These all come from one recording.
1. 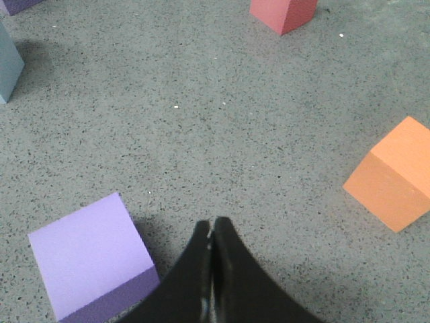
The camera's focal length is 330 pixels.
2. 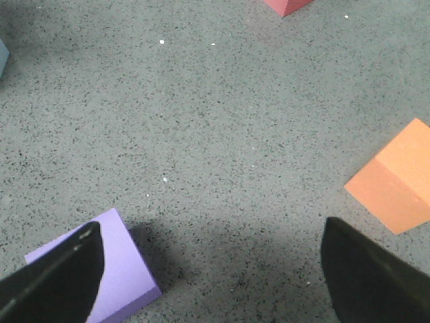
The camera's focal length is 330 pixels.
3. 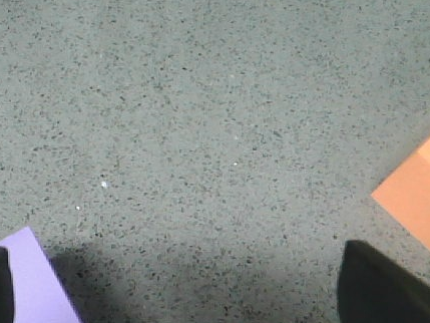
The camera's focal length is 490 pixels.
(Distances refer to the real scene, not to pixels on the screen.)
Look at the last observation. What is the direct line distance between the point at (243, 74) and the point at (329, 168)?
The estimated distance from the point at (329, 168) to the point at (243, 74) is 0.087 m.
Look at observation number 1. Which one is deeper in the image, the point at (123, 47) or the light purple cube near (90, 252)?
Measured from the camera, the farther of the light purple cube near (90, 252) and the point at (123, 47) is the point at (123, 47).
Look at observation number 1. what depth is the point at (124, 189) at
The point at (124, 189) appears at a camera distance of 0.301 m.
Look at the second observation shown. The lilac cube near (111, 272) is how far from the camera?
Relative to the camera, the lilac cube near (111, 272) sits at a depth of 0.207 m.
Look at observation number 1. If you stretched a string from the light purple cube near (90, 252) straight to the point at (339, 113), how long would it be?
The point at (339, 113) lies at a distance from the light purple cube near (90, 252) of about 0.288 m.
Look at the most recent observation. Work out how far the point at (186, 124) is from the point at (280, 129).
The straight-line distance between the point at (186, 124) and the point at (280, 129) is 0.062 m.
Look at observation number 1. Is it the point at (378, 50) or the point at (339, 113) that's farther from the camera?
Of the two, the point at (378, 50) and the point at (339, 113), the farther is the point at (378, 50).
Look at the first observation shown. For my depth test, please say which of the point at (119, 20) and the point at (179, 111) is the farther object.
Of the point at (119, 20) and the point at (179, 111), the one farther from the camera is the point at (119, 20).
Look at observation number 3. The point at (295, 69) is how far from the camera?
The point at (295, 69) lies at roughly 0.355 m from the camera.
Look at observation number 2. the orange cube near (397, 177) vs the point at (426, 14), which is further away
Of the orange cube near (397, 177) and the point at (426, 14), the more distant from the viewpoint is the point at (426, 14).
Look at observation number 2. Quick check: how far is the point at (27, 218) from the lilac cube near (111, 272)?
Measured point to point, the point at (27, 218) and the lilac cube near (111, 272) are 0.115 m apart.
